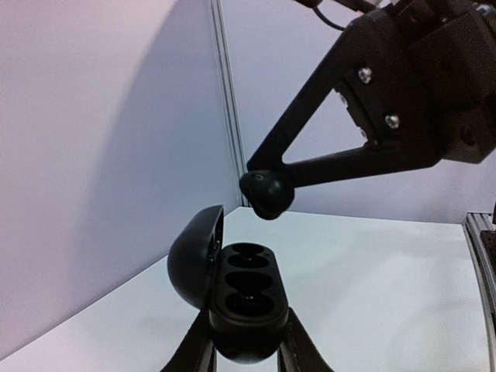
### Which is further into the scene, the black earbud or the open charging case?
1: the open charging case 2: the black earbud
2

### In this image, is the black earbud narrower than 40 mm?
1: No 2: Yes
2

